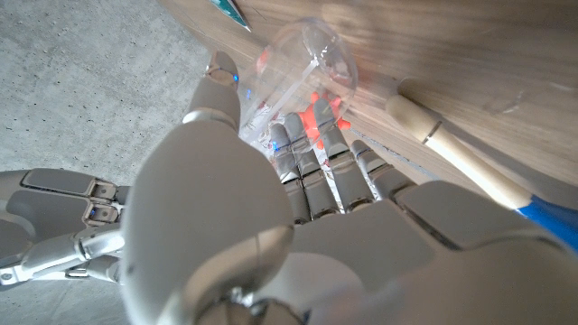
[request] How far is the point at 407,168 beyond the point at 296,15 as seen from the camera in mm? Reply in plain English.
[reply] Around 132 millimeters, I think.
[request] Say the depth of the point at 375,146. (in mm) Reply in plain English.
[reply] Its depth is about 322 millimeters.
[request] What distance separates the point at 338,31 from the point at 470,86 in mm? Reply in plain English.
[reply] Close to 89 millimeters.
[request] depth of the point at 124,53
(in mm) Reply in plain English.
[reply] Approximately 610 millimeters.
